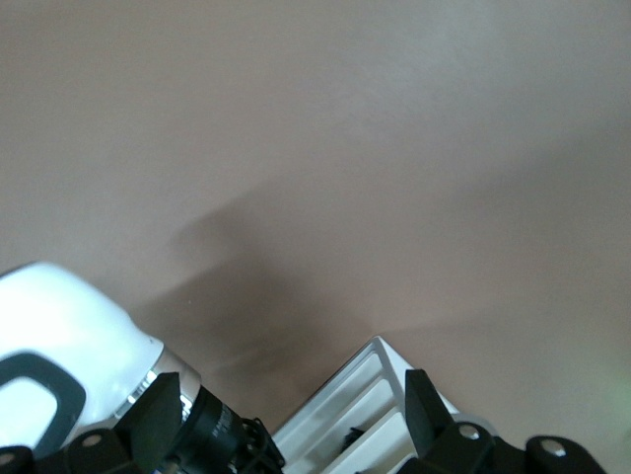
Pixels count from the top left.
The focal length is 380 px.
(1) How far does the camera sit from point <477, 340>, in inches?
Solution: 20.2 inches.
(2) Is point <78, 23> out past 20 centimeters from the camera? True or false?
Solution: True.
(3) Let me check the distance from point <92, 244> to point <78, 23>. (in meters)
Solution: 0.265 meters.
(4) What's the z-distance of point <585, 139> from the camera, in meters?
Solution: 0.472 meters.
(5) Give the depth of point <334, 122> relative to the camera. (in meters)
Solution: 0.467 meters.
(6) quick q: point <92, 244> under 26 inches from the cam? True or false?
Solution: True.
